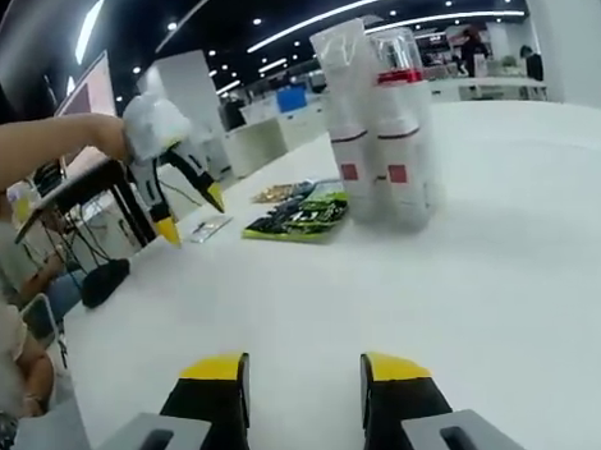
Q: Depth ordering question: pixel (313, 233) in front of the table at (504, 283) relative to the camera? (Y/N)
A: N
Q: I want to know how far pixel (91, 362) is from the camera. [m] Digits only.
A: 0.183
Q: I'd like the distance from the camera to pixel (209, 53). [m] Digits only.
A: 4.360
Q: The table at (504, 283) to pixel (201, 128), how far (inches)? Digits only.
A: 185.0
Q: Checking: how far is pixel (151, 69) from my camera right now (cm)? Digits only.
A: 356.7
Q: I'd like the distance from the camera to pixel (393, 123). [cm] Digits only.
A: 17.8
